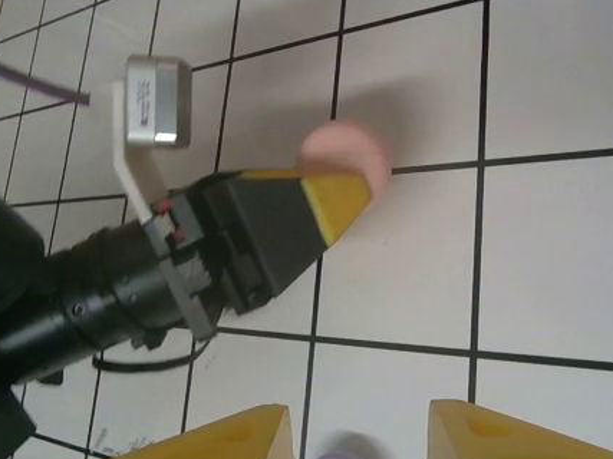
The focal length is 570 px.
Estimate the extra distance from the camera to the surface at column 178, row 353 compared with the pink case @ column 348, row 157.

12.5 centimetres

Let me know the depth of the surface at column 414, row 429.

29.2 centimetres

which is deeper the surface at column 7, row 88 or the surface at column 280, row 197

The surface at column 7, row 88

Say the depth of the surface at column 181, row 85.

25.9 centimetres

Which has the larger distance to the camera, the surface at column 478, row 369 or the surface at column 53, row 147?

The surface at column 53, row 147

I want to know how far the surface at column 478, row 369 is from the pink case @ column 348, row 157.

12.4 centimetres

Please compute the straight-line distance between the surface at column 414, row 429 and the surface at column 181, row 85.

20.5 centimetres

